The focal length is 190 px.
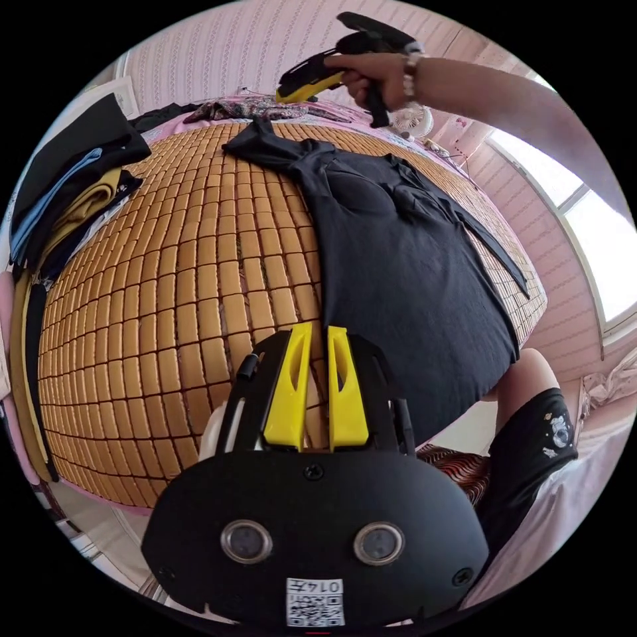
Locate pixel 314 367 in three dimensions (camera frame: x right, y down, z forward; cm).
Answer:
(-0.7, 4.3, 18.7)

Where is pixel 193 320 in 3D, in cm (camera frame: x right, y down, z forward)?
(-13.1, -0.5, 16.7)

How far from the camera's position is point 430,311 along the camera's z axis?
0.246m

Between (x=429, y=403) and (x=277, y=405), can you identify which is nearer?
(x=277, y=405)

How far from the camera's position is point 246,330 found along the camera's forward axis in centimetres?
17.9

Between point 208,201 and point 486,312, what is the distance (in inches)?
21.28

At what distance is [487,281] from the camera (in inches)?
12.64

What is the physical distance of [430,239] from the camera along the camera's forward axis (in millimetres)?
301

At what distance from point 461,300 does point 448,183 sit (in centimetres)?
68.7

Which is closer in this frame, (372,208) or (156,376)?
(156,376)

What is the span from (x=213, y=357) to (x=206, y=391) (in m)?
0.033

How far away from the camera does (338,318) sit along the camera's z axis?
0.207 m

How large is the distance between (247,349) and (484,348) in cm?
37.6

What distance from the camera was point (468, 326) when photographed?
260mm

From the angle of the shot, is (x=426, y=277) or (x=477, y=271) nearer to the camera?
(x=426, y=277)

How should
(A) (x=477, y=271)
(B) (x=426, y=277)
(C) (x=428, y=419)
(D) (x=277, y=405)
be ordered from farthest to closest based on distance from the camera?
(A) (x=477, y=271) > (B) (x=426, y=277) > (C) (x=428, y=419) > (D) (x=277, y=405)

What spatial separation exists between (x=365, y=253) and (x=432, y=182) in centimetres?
58.7

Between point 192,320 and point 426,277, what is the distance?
0.325 metres

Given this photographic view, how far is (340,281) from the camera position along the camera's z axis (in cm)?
22.1

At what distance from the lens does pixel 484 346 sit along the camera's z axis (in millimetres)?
260

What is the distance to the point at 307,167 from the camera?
11.03 inches

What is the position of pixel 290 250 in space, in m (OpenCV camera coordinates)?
(-0.037, -0.093, 0.222)

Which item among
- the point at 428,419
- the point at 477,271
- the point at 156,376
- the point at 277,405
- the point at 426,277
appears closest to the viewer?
the point at 277,405
